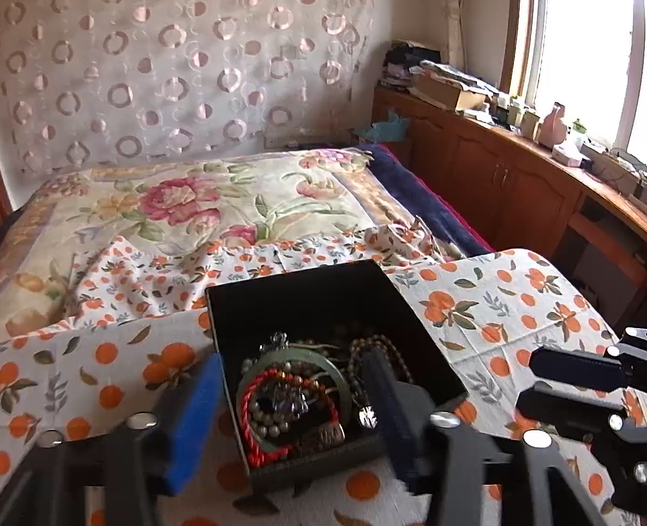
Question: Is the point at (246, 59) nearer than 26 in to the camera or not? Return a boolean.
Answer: false

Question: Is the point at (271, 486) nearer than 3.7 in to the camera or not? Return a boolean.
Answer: false

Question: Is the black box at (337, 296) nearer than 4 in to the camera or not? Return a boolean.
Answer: false

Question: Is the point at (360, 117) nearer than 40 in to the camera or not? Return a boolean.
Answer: false

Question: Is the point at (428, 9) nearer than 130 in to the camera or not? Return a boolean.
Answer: true

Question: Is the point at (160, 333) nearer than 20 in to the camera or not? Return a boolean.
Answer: true

